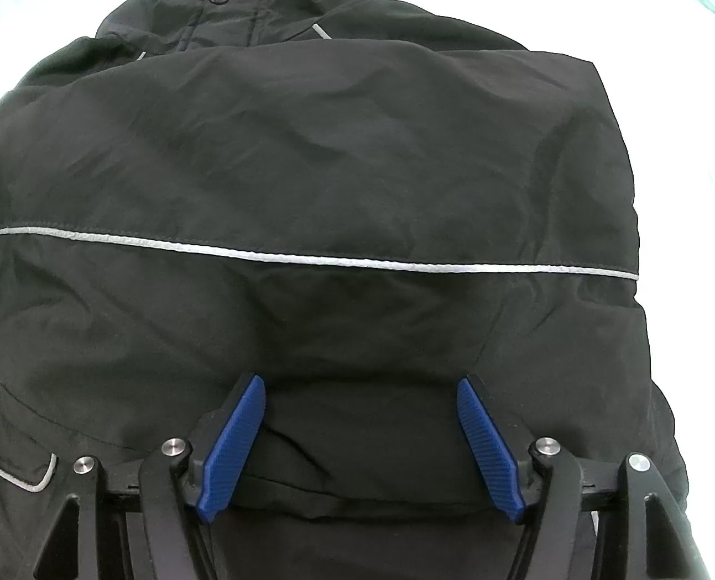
- Is it the surface at 335,565 or the surface at 145,470 that's farther from the camera?
- The surface at 335,565.
- For this image, determine the depth of the surface at 463,142. [centimeters]
- Around 11.7 centimetres.
- Estimate the camera's range to the surface at 175,362. [centimeters]
- Around 10.5 centimetres.
- Tell me how far into the scene the surface at 131,129 sits, measured from the camera. [centimeters]
- Around 11.5 centimetres.
- What's the 3D distance the surface at 463,142 to the surface at 335,565 in centimeters?
- Around 16.7 centimetres.
- How much distance separates the camera from the surface at 139,380 in centimeters?
- Around 10.3 centimetres.
